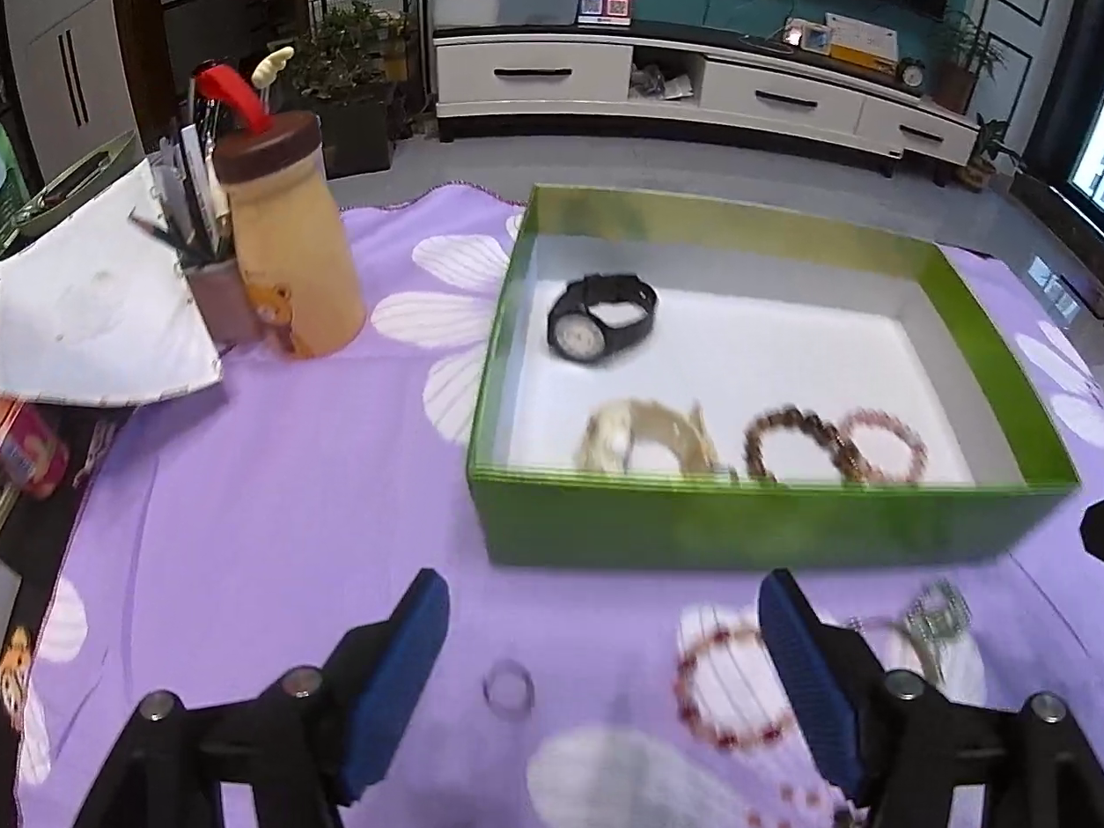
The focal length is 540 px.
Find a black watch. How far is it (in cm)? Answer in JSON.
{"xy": [579, 335], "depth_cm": 29.2}
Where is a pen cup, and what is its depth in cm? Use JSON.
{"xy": [217, 287], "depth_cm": 26.1}
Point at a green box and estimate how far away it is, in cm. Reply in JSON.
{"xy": [545, 517], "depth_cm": 19.0}
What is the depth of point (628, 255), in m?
0.332
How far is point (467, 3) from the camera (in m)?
1.191
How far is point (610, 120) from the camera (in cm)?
157.9
